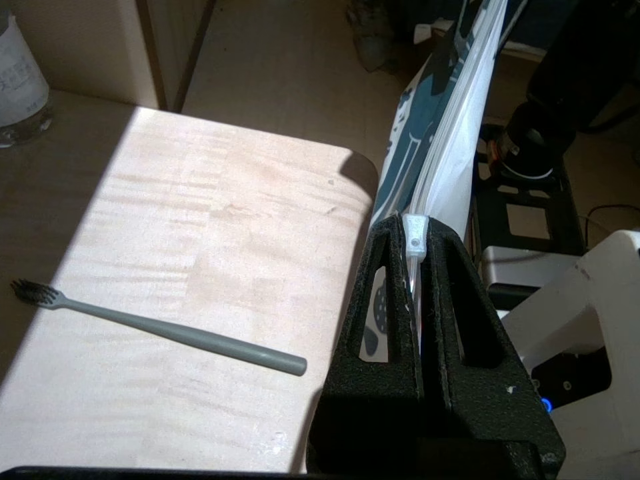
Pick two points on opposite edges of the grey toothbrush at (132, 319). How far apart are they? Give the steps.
Physical size ≈ 18.0 cm
Endpoints: (11, 287), (307, 366)
Size in the image = √((307 − 11)² + (366 − 287)²) = 306 px
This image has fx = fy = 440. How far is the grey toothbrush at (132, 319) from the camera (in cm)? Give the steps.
Distance from the camera = focal length × physical size / size in the image = 440 × 18.0 / 306 = 25.9 cm
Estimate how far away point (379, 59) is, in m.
1.619
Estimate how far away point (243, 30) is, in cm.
156.2
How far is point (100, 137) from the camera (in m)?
0.332
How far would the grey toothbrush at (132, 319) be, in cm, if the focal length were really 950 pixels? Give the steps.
Distance from the camera = focal length × physical size / size in the image = 950 × 18.0 / 306 = 55.9 cm
